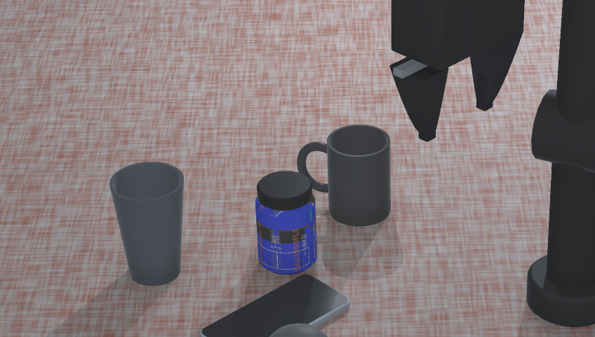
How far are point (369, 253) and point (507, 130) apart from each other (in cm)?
29.9

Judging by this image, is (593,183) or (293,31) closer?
(593,183)

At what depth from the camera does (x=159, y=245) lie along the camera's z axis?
1727 millimetres

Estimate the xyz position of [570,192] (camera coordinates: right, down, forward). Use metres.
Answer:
(0.256, 0.023, 1.613)

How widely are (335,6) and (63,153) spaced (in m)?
0.484

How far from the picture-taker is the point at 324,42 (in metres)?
2.206

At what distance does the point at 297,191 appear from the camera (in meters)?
1.725

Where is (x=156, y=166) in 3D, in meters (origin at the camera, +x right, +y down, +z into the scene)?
(-0.144, -0.002, 1.752)

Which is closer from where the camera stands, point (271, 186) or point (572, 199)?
point (572, 199)

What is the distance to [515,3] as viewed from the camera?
126.4 centimetres

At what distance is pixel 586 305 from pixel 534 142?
0.580ft

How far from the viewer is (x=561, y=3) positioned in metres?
2.277

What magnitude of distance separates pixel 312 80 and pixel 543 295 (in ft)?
1.819

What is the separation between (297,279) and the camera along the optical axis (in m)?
1.745

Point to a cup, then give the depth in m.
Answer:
(150, 220), 1.705 m

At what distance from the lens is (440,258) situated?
5.848 feet

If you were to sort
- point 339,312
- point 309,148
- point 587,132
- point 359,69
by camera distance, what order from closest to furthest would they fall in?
point 587,132 → point 339,312 → point 309,148 → point 359,69

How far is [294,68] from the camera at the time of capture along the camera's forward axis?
7.048ft
